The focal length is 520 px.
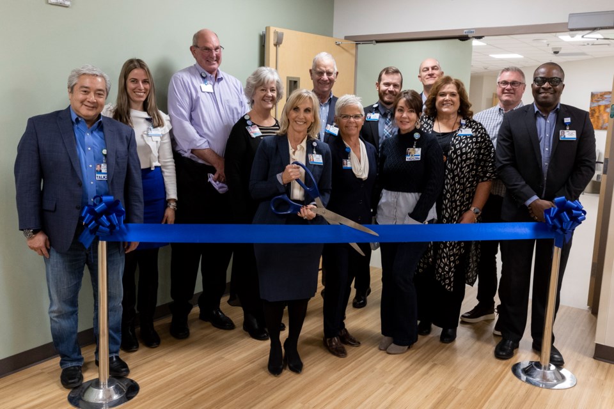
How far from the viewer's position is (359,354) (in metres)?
3.34

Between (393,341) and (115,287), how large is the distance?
1773mm

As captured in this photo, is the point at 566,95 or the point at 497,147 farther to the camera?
the point at 566,95

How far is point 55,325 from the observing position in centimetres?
278

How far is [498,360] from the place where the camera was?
3322 millimetres

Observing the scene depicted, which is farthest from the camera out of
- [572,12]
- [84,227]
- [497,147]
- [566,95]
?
[566,95]

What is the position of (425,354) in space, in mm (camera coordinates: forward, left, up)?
(3365, -768, -975)

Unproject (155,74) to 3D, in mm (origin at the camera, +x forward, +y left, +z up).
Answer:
(3643, 1059, 912)

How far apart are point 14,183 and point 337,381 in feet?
6.98

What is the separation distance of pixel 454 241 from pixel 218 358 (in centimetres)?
168

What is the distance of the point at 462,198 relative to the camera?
334cm

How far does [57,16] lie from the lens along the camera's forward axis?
3.00 meters

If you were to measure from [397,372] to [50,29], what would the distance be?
2.84m

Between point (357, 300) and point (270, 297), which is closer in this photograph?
point (270, 297)

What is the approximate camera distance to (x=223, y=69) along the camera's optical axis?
13.9ft

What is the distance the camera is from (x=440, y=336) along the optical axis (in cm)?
360

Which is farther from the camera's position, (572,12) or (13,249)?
(572,12)

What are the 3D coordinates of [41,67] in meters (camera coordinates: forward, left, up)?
(2.95, 1.50, 0.78)

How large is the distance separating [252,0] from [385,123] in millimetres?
1673

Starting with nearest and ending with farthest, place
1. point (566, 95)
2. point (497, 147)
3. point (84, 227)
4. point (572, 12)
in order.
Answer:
point (84, 227) < point (497, 147) < point (572, 12) < point (566, 95)

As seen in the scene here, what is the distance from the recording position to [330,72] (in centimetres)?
371

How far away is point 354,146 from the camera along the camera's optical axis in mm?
3184

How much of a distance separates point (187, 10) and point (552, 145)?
8.84 feet
